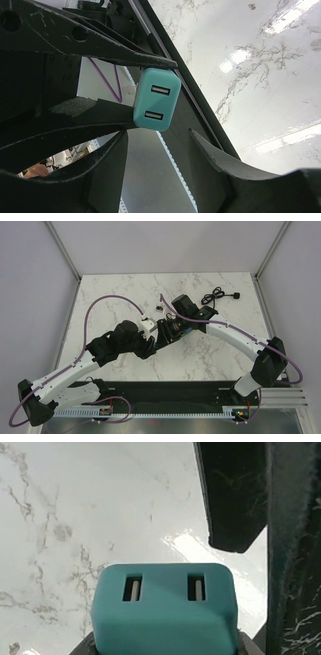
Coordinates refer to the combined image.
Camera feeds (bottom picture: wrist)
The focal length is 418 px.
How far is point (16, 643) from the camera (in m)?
0.305
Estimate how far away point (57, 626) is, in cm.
31.0
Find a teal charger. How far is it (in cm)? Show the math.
Pixel: (163, 635)
Edge pixels: (94, 638), (236, 638)
Apparent size = 236 - 94 = 142 px
Real size: about 3.9 cm
Distance from the camera = focal length * real size / apparent size = 418 * 3.9 / 142 = 11.5 cm
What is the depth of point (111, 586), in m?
0.119
